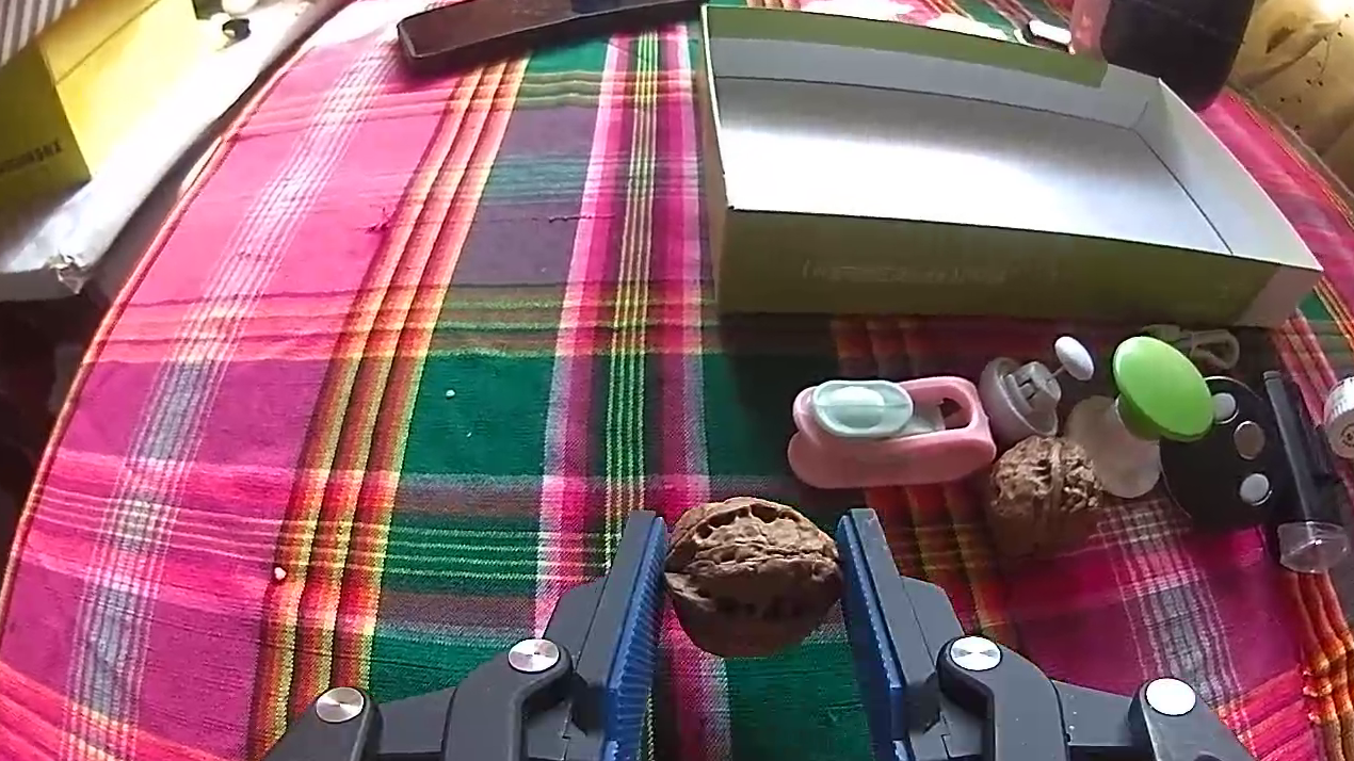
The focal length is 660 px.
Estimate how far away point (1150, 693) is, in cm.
6.2
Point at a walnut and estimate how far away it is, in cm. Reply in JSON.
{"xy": [752, 572], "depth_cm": 9.9}
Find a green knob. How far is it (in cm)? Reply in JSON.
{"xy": [1161, 390], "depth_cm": 14.3}
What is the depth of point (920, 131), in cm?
25.7
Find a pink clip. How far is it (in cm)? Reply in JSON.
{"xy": [865, 434], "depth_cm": 13.7}
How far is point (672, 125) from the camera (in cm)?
24.2
